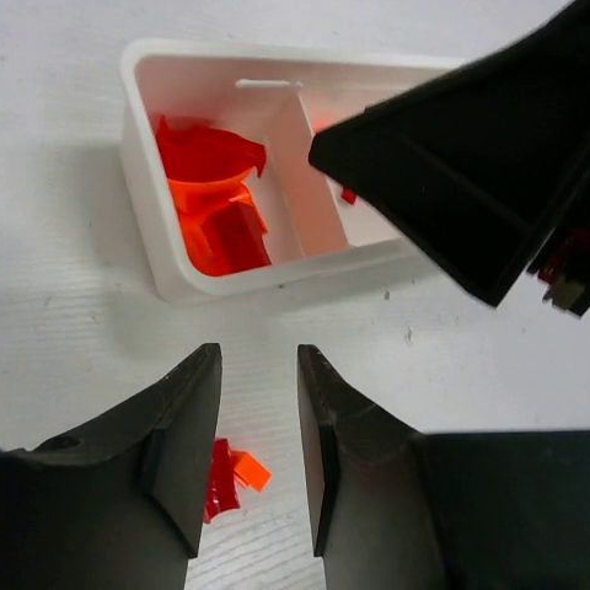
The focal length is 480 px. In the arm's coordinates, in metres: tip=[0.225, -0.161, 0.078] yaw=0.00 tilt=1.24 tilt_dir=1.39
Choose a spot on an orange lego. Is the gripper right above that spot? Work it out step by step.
Orange lego: pixel (252, 471)
Spot straight below the gripper: (192, 384)
Offset right in the image ≈ 0.025 m
Offset up in the image ≈ -0.037 m
Image right, in the arm's axes = (cos(yaw), sin(yaw)) = (cos(0.00), sin(0.00)) = (1.000, 0.000)
Image up, in the arm's axes = (-sin(yaw), cos(yaw)) = (0.000, 1.000)
Move = offset right × image right + offset up × image up = 0.025 × (1.000, 0.000) + (-0.037) × (0.000, 1.000) = (0.025, -0.037) m
New position = tip + move = (0.225, -0.161) + (0.025, -0.037) = (0.250, -0.198) m
Distance to move = √(0.025² + (-0.037)²) = 0.045 m
Lined up (within 0.02 m)? 0.045 ≥ 0.02, so no
